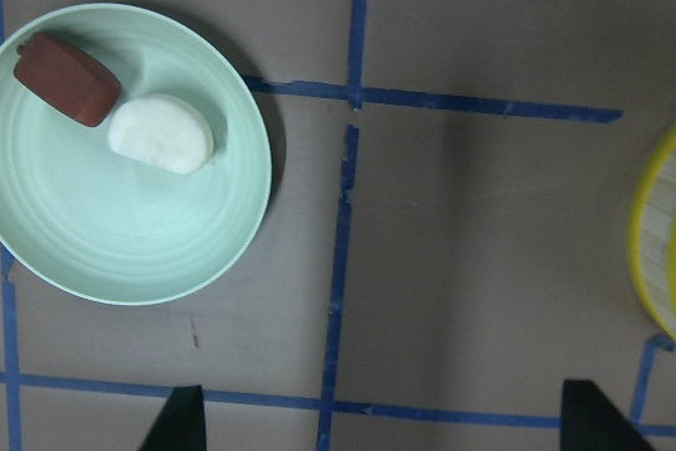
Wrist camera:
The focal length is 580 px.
What's the depth of the plate in this frame in cm?

41.4 centimeters

Find the true width of the plate. Report lengths in cm.

19.9 centimeters

